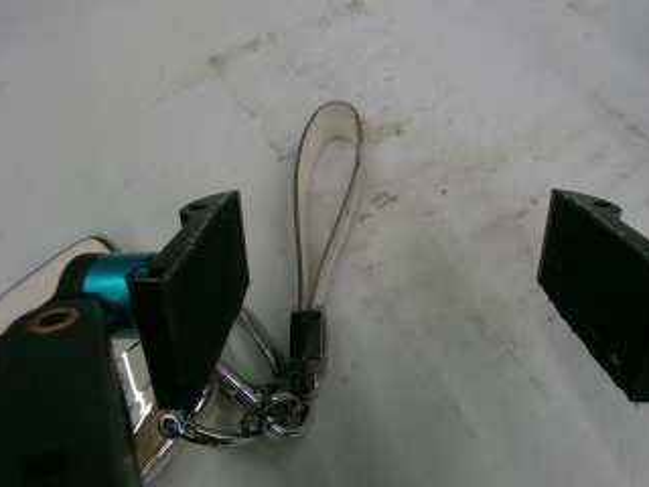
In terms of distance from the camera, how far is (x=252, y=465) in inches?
4.39

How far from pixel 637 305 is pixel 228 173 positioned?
0.13 m

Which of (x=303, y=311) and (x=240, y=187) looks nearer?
(x=303, y=311)

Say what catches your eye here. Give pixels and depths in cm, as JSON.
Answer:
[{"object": "fob", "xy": [29, 291], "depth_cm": 13.7}, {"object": "strap", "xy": [329, 191], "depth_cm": 14.9}]

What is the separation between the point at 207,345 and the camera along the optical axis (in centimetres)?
8.5

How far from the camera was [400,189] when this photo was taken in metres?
0.15

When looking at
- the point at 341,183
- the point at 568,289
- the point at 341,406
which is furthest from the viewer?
the point at 341,183

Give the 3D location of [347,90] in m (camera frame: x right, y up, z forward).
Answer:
(0.009, 0.060, 0.172)

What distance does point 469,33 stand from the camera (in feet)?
0.60

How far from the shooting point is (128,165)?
161 mm

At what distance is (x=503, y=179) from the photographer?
14.6cm

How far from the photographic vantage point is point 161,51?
0.624 ft

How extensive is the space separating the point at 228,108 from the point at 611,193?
0.462ft

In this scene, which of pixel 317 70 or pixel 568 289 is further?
pixel 317 70

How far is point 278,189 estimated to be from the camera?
5.93 inches

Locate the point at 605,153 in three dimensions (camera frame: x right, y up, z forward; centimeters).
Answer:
(10.0, 3.2, 14.8)

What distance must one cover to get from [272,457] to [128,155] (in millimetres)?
115

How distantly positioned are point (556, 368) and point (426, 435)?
4.0 cm
